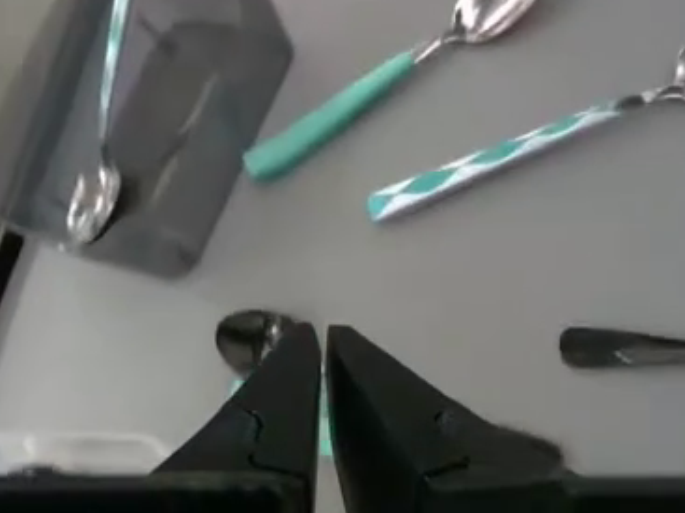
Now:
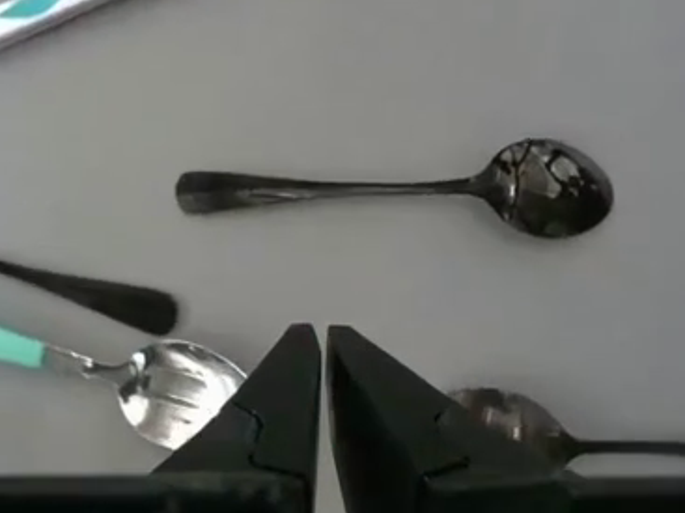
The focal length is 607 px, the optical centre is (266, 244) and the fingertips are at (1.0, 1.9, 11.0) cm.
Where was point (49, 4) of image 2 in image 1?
[441, 181]
